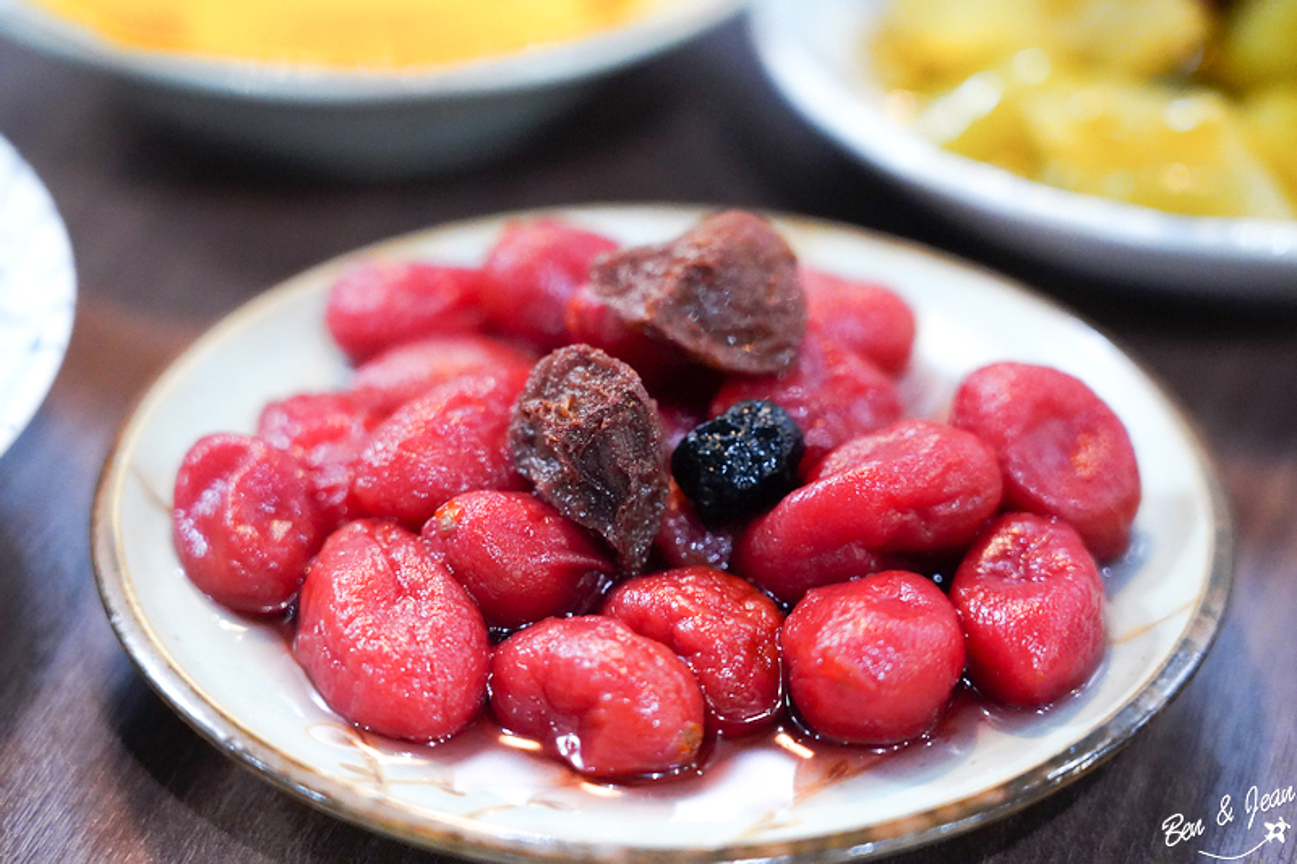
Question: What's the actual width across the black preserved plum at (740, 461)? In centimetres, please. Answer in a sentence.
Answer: The black preserved plum at (740, 461) is approximately 1.8 cm in width.

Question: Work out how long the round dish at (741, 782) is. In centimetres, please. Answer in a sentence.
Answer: The physical length of the round dish at (741, 782) comes to roughly 14.6 cm.

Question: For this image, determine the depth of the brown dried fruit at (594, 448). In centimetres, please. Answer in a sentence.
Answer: The camera sees the brown dried fruit at (594, 448) at a depth of 21.0 cm.

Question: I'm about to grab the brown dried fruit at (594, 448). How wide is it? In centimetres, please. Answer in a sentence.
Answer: The breadth of the brown dried fruit at (594, 448) is about 2.0 cm.

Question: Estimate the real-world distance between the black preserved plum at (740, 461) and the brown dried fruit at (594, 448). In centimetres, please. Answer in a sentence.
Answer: The direct distance between the black preserved plum at (740, 461) and the brown dried fruit at (594, 448) works out to 2.0 cm.

